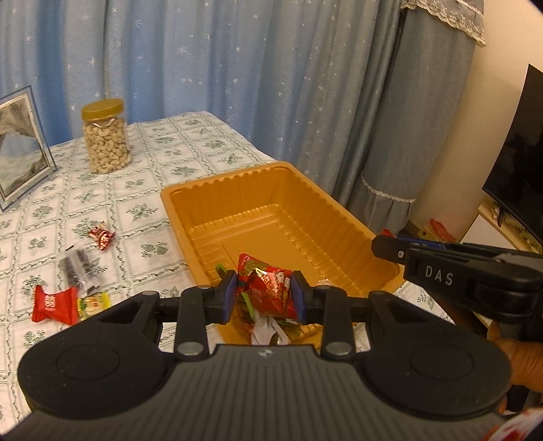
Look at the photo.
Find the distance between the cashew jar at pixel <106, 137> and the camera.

41.1 cm

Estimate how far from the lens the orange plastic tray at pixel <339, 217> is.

32.7 cm

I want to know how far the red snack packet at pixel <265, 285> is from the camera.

14.3 cm

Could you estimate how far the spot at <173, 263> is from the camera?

31.2 cm

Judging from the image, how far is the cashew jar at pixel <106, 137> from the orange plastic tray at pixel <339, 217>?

44.7 cm

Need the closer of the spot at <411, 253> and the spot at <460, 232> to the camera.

The spot at <411, 253>

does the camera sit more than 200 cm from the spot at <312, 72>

No

